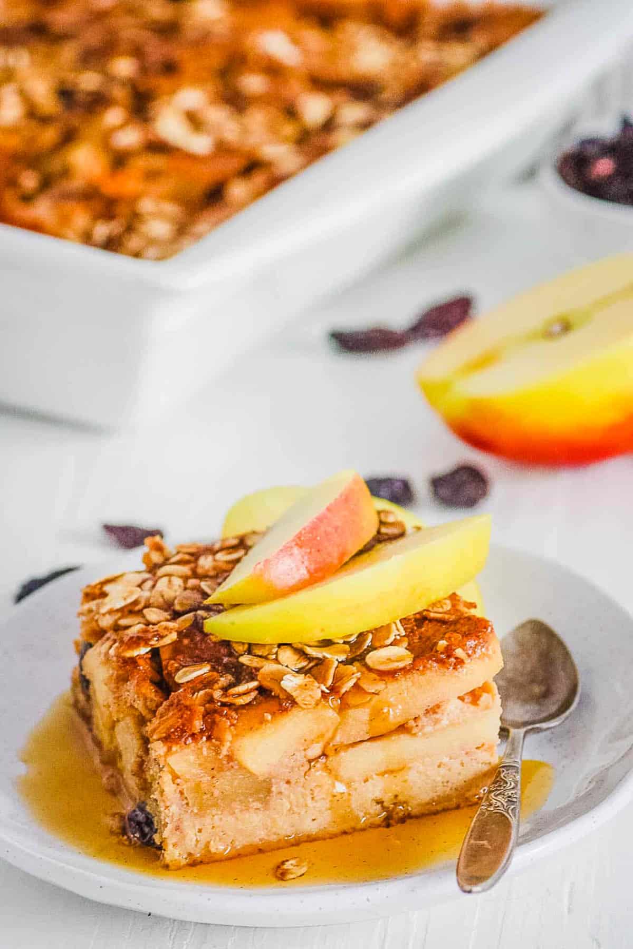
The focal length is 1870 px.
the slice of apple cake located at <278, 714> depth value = 370 mm.
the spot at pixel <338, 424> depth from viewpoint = 584 mm.
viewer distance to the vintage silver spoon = 409 mm.
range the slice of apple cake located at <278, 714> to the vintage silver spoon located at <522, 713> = 66 mm.
